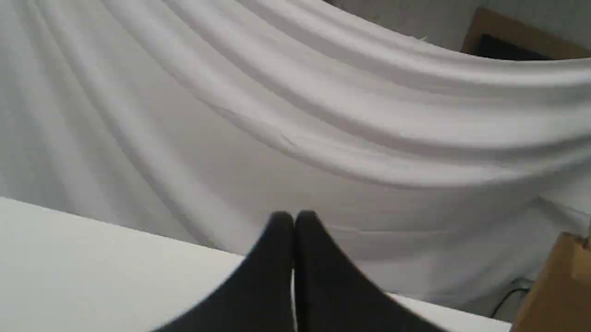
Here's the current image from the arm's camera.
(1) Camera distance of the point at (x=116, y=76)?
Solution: Measured from the camera, the point at (x=116, y=76) is 106.2 centimeters away.
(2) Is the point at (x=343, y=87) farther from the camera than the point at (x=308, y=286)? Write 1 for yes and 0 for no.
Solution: 1
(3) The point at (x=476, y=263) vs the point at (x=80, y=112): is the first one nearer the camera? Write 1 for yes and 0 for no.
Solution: 0
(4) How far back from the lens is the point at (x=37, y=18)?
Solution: The camera sees the point at (x=37, y=18) at a depth of 101.6 centimeters.
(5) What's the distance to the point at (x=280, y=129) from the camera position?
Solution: The camera depth at the point at (x=280, y=129) is 112.1 centimeters.
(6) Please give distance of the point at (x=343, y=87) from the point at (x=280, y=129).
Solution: The distance from the point at (x=343, y=87) to the point at (x=280, y=129) is 20.4 centimeters.
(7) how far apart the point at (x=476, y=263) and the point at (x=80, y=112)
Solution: The point at (x=476, y=263) and the point at (x=80, y=112) sit about 130.1 centimeters from each other.
